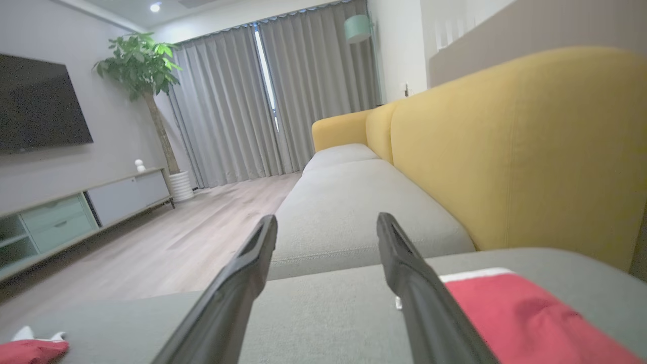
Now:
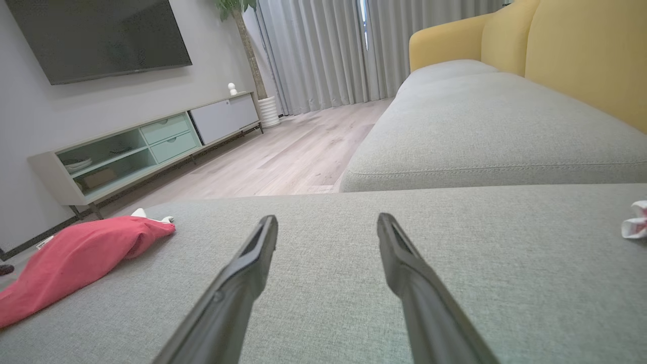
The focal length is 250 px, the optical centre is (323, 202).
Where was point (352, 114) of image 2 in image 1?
[268, 186]
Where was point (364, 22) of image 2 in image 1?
[273, 109]
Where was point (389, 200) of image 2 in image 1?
[270, 293]
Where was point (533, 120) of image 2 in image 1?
[382, 209]
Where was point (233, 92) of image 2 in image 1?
[141, 168]
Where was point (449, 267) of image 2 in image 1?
[292, 348]
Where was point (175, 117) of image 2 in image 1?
[67, 199]
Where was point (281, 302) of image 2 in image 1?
out of view
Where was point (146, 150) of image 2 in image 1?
[26, 239]
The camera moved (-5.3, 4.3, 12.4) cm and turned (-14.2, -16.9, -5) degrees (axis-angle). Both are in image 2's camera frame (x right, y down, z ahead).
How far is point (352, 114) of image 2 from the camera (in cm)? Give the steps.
In image 1: (268, 186)
Lens distortion: small
Without the rotation = (268, 186) rotated by (14.2, 16.9, 5) degrees = (347, 120)
Parallax in y = 120 - 114 = 6 px, too small to triangulate
Depth ≈ 285.9 cm
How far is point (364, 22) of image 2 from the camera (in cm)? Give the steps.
In image 1: (273, 109)
Lens distortion: small
Without the rotation = (273, 109) rotated by (14.2, 16.9, 5) degrees = (358, 30)
Parallax in y = 30 - 22 = 8 px, too small to triangulate
Depth ≈ 302.7 cm
